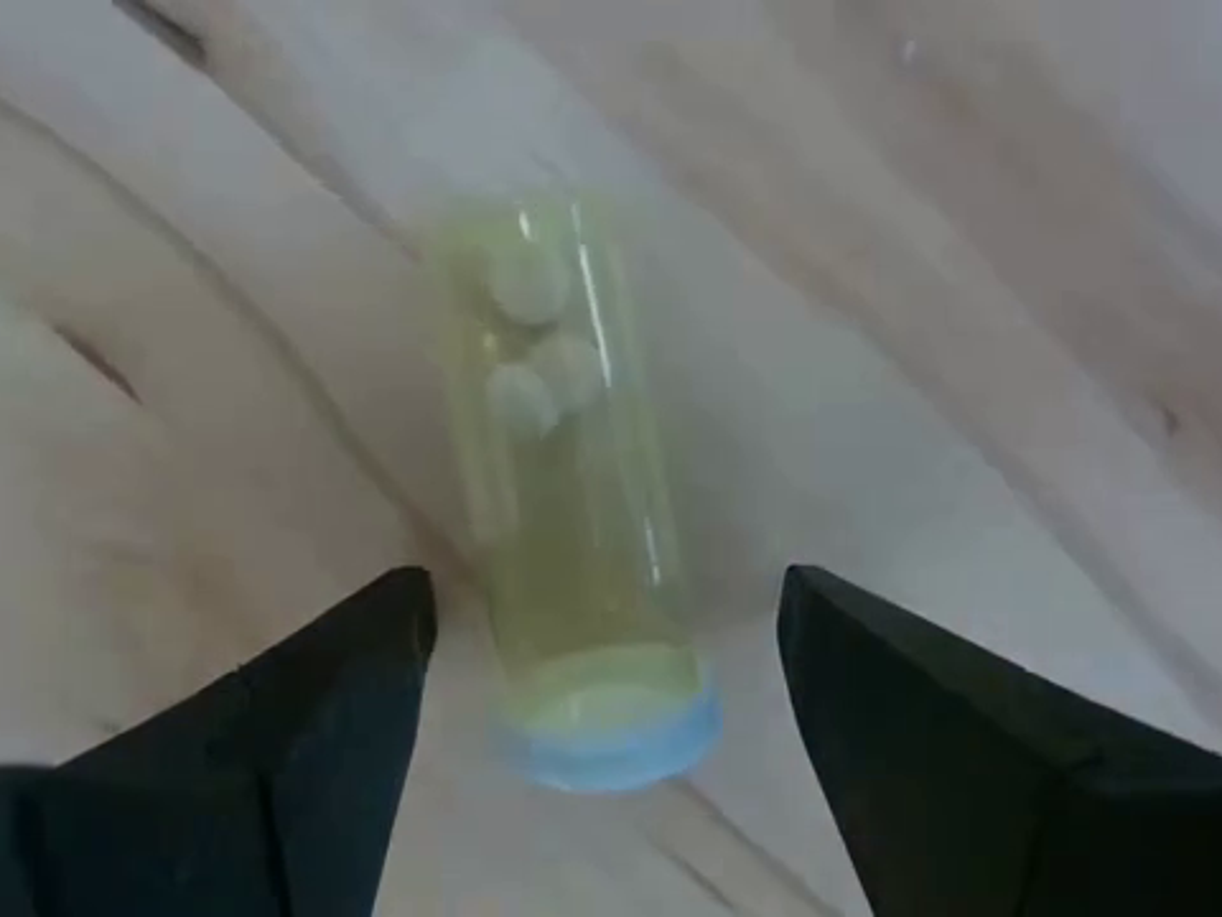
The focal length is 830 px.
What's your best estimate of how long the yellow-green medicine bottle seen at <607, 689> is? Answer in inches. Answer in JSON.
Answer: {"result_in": 2.8}
